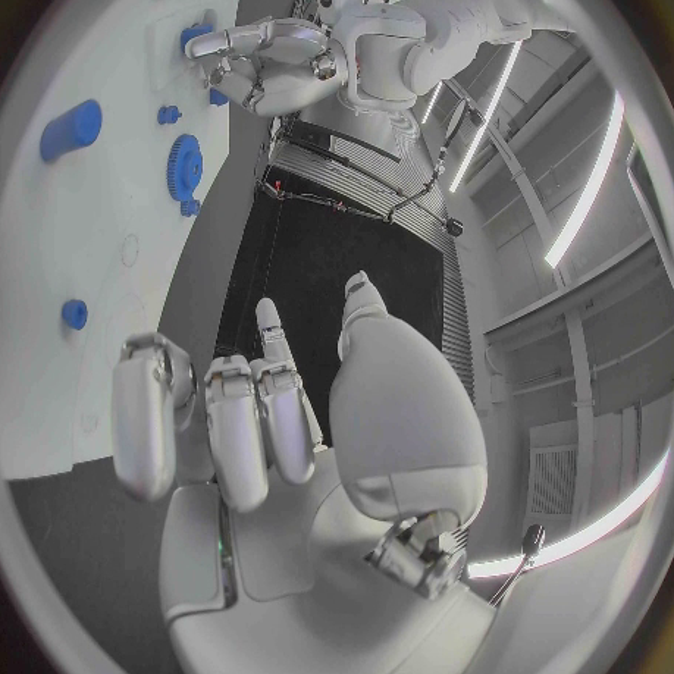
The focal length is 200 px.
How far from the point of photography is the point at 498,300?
6.691 ft

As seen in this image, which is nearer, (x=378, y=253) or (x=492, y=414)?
(x=378, y=253)

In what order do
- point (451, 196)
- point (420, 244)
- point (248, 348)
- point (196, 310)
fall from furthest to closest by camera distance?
1. point (451, 196)
2. point (420, 244)
3. point (248, 348)
4. point (196, 310)

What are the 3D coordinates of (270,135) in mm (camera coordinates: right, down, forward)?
(-241, -602, 566)

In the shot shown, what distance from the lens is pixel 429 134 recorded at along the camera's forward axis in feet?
8.54

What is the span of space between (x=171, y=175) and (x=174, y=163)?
0.034ft

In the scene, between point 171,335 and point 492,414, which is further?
point 492,414

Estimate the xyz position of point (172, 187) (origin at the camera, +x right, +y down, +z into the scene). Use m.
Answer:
(-0.168, -0.124, 0.138)

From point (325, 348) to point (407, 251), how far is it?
81.9cm

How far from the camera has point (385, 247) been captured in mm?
1190

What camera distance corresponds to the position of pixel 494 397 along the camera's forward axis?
1.57 metres

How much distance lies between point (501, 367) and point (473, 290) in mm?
740

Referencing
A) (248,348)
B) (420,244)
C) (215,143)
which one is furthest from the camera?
(420,244)

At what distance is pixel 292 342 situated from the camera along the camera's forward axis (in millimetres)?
880

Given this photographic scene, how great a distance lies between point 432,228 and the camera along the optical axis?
1640 millimetres

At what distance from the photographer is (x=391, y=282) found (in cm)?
117.5

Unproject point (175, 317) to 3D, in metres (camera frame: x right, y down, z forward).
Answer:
(-0.228, -0.021, 0.224)

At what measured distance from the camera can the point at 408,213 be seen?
1504 mm

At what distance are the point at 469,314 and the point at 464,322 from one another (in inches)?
5.30

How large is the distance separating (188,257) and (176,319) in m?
0.07

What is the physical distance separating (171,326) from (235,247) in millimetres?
377

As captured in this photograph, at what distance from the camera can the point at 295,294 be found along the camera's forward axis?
91.7 cm

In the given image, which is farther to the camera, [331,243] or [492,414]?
[492,414]
